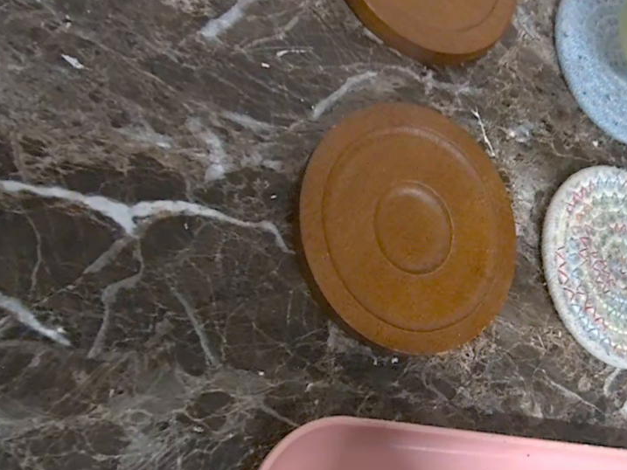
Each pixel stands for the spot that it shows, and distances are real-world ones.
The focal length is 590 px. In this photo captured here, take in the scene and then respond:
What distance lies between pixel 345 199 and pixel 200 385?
91 millimetres

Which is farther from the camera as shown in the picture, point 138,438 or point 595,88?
point 595,88

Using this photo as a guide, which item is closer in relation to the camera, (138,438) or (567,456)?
(138,438)

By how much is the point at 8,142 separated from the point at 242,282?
0.300 feet

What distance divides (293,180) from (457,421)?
0.125 m

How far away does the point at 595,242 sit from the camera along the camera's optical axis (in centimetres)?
29.8

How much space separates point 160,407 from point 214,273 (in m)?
0.051

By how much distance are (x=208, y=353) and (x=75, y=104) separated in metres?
0.099

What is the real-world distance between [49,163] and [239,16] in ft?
0.319

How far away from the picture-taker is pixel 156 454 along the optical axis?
0.219 meters

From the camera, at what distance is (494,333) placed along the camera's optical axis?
0.273m

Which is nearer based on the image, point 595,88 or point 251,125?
point 251,125

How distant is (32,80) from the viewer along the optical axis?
0.781 feet

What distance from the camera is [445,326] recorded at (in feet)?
0.835

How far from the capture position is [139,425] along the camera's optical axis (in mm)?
219

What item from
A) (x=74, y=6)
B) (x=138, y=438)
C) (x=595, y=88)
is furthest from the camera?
(x=595, y=88)

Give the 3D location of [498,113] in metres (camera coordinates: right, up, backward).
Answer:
(0.099, 0.060, -0.305)

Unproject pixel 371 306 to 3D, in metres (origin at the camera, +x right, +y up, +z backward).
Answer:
(0.026, -0.029, -0.246)

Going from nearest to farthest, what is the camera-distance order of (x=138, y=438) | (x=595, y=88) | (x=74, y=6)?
1. (x=138, y=438)
2. (x=74, y=6)
3. (x=595, y=88)

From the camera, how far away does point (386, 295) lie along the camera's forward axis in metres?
0.250

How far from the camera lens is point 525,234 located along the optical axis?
29.3cm

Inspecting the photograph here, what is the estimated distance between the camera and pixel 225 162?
0.252m

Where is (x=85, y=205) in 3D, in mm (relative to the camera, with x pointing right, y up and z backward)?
(-80, 9, -233)
